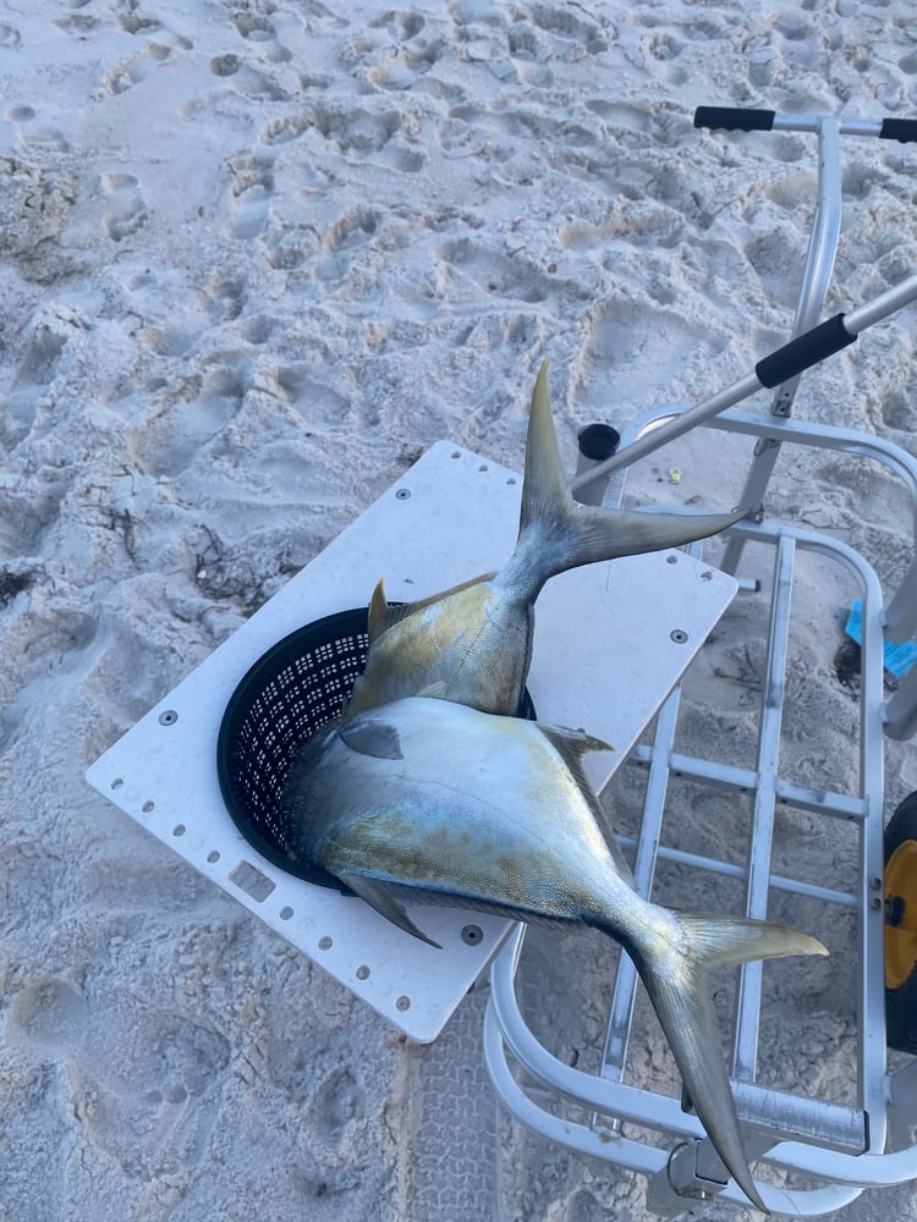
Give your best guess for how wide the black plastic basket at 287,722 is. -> Somewhere near 0.274 m.
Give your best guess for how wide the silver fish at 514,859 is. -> Somewhere near 0.194 m.
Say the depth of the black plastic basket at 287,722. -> Depth: 1.036 m.
